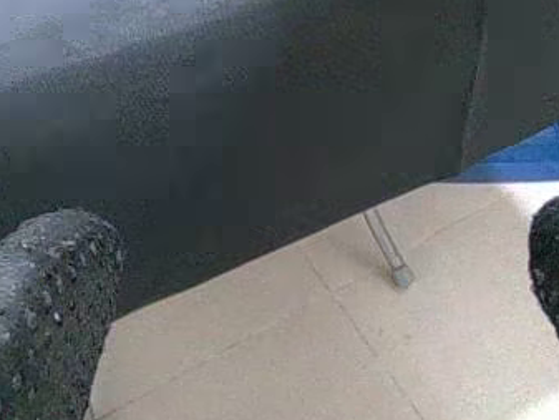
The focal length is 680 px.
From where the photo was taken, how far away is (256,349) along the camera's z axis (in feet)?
2.988

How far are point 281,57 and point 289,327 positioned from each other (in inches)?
29.31

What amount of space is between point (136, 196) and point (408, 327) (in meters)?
0.775

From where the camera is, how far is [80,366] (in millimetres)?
84

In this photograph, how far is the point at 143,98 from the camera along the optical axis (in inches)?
8.05

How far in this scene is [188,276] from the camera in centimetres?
26.3

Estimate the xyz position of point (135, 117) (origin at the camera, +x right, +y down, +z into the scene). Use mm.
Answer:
(-44, -29, 206)

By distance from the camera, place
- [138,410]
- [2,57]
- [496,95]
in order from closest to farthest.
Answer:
[2,57] < [496,95] < [138,410]

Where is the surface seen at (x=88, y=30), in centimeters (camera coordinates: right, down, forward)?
(-5.7, -5.4, 19.8)

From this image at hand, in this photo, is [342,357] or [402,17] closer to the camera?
[402,17]

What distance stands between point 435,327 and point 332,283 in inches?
6.17

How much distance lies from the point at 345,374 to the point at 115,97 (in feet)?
2.483

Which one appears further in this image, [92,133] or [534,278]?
[92,133]

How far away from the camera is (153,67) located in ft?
0.662

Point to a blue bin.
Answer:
(524, 153)

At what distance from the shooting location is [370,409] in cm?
87.6

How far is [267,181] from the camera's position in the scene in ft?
0.822

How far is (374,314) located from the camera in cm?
95.2
